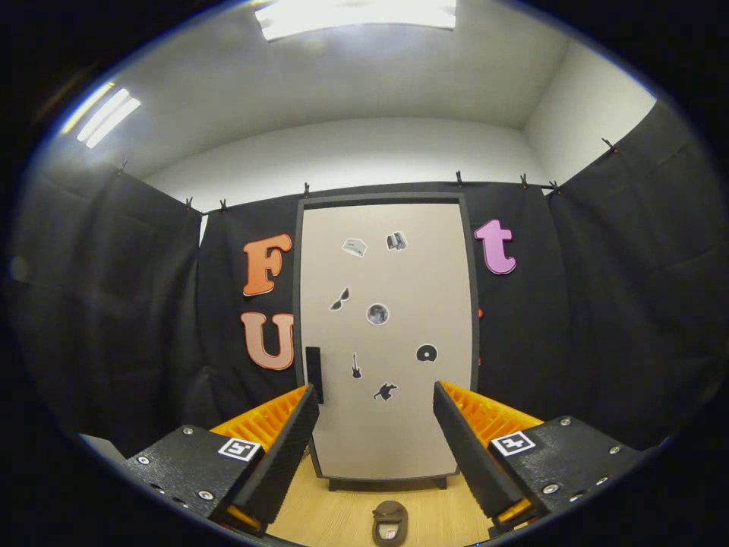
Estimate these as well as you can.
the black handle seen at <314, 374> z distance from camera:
443 mm
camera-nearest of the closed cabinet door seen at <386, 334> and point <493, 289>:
the closed cabinet door seen at <386, 334>
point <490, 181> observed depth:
1292 mm
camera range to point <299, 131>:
1597 mm
